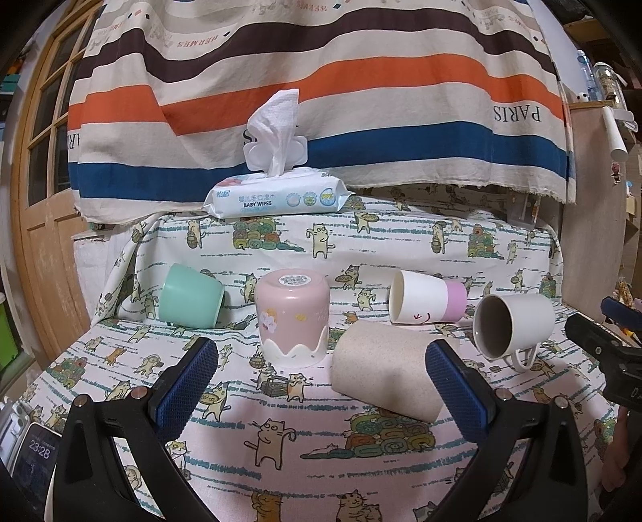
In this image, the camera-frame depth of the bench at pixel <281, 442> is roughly 160 mm.
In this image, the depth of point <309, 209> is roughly 350 mm.
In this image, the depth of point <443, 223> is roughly 372 mm.
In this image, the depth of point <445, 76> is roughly 284 mm.
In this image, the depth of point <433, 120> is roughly 335 mm.
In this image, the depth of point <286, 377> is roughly 241 mm.
